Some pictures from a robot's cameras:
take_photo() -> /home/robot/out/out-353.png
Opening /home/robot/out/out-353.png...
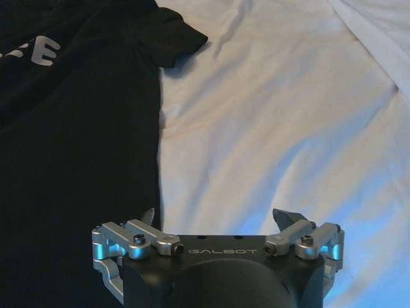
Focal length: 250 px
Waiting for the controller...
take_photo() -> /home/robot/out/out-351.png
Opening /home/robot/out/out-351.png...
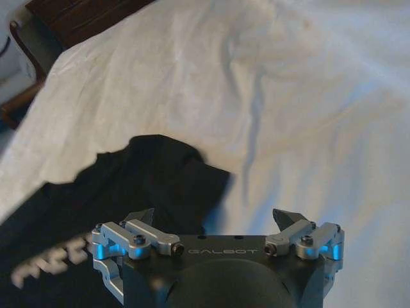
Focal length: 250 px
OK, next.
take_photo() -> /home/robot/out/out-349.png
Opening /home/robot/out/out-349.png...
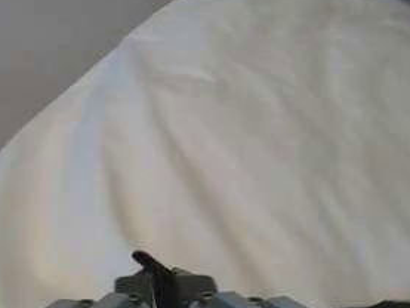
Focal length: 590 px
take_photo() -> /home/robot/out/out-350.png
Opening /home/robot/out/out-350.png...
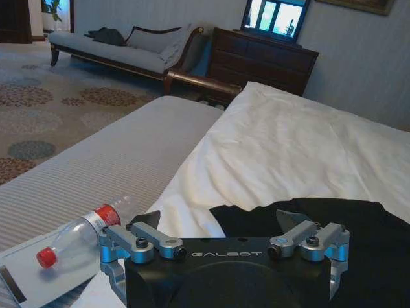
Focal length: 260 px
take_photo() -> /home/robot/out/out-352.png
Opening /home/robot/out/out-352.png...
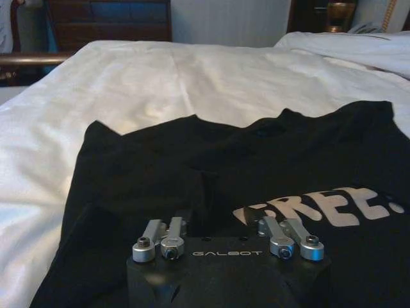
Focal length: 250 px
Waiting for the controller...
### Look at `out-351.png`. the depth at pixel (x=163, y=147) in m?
0.506 m

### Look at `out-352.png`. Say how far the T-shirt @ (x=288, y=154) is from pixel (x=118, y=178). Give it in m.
0.213 m

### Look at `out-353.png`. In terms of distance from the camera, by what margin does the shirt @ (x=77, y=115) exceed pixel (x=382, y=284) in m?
0.111 m

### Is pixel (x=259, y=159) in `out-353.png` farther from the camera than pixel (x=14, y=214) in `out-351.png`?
No

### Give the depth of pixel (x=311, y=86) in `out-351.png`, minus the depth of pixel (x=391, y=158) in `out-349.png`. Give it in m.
-0.098 m

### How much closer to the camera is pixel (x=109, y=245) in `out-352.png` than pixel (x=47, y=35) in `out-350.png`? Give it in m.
4.057 m

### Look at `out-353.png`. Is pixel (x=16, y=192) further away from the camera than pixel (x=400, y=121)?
No

